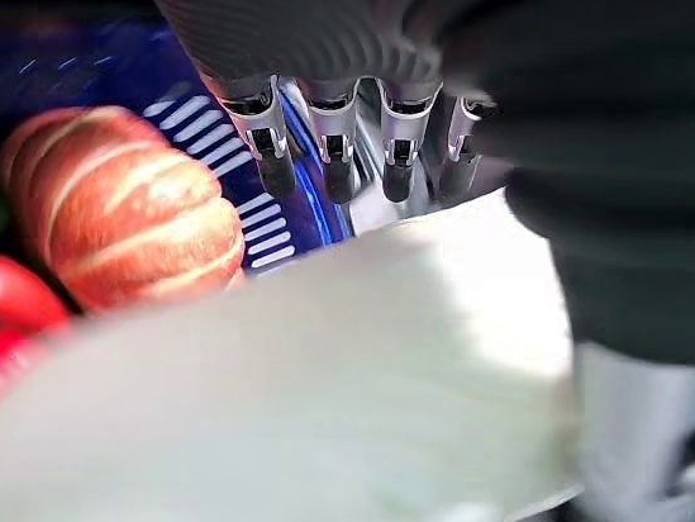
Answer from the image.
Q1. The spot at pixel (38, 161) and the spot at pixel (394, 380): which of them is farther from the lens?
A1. The spot at pixel (38, 161) lies farther out.

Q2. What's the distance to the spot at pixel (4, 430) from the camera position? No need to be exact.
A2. I'd say 165 mm.

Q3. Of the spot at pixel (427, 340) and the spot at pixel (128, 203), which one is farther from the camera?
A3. The spot at pixel (128, 203) is farther.

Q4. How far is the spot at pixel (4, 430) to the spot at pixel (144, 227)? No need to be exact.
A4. It's about 169 mm.

